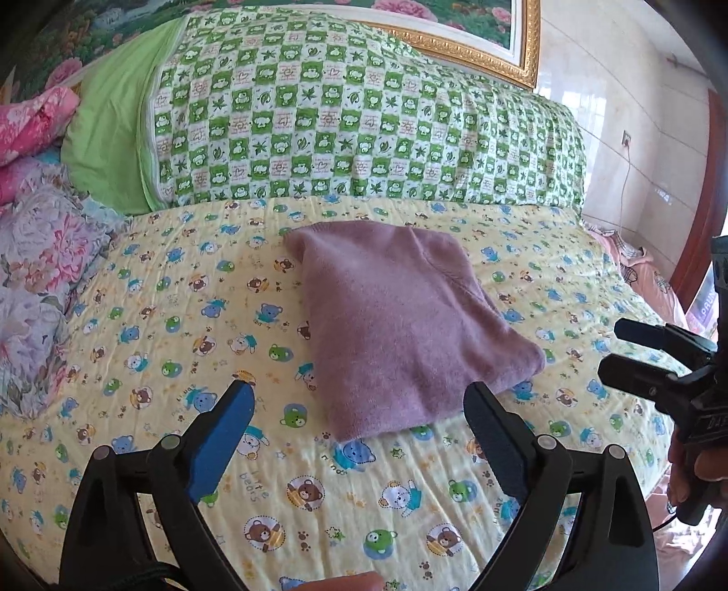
Tell me which of point [468, 327] and point [360, 478] is more distant from the lens. Answer in JSON. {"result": "point [468, 327]"}
Which sits in front relative to the camera, point [377, 379] or point [483, 112]? Answer in JSON. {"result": "point [377, 379]"}
Report the depth value at point [556, 106]. [m] Answer in JSON. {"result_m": 0.622}
Could you figure out which of point [515, 363] and point [371, 539] is farther away? Answer in JSON. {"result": "point [515, 363]"}
